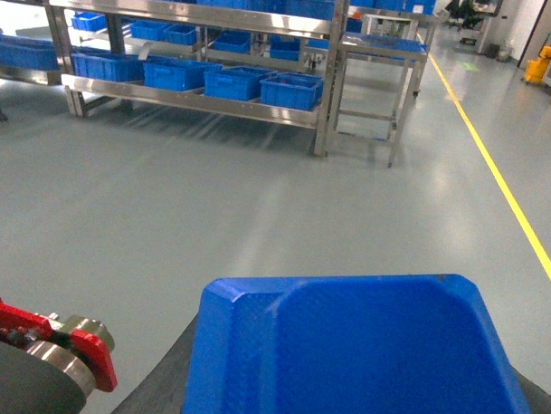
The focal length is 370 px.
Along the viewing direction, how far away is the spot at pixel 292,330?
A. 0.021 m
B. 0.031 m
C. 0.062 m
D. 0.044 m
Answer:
C.
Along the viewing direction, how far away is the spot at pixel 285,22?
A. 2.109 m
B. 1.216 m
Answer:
A.
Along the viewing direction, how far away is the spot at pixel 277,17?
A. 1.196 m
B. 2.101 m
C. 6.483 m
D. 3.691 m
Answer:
B.
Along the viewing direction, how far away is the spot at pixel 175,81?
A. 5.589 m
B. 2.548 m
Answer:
B.
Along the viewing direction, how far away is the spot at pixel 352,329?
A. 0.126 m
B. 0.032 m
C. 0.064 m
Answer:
C.
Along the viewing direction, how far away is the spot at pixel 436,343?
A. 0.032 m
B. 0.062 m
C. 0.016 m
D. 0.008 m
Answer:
B.
